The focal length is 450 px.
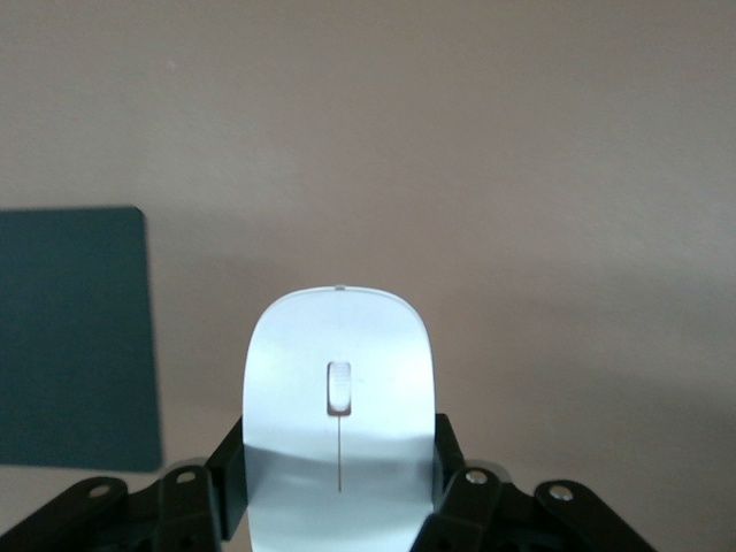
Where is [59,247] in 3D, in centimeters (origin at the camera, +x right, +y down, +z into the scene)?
(-23.7, -2.5, 33.5)

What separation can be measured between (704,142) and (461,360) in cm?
20.6

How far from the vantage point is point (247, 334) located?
32.6 cm

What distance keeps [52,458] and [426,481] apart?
364mm

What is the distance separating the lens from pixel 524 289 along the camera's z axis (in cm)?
29.9

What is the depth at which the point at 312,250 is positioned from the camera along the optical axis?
12.32 inches

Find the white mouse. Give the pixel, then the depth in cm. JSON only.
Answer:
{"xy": [339, 403], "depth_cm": 13.2}

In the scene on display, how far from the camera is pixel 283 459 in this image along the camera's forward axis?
13.4cm

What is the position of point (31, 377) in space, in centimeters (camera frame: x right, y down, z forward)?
(-27.0, 7.7, 35.1)

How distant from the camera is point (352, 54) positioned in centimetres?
29.4

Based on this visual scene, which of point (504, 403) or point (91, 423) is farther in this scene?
point (91, 423)

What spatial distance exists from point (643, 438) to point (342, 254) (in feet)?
0.793

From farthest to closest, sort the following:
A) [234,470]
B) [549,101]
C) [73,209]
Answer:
[73,209]
[549,101]
[234,470]

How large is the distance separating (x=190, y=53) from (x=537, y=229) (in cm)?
26.6

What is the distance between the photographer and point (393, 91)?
29.4 centimetres

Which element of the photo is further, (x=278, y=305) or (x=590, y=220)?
(x=590, y=220)

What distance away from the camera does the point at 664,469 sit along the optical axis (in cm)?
30.2

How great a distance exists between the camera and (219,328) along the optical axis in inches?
12.92
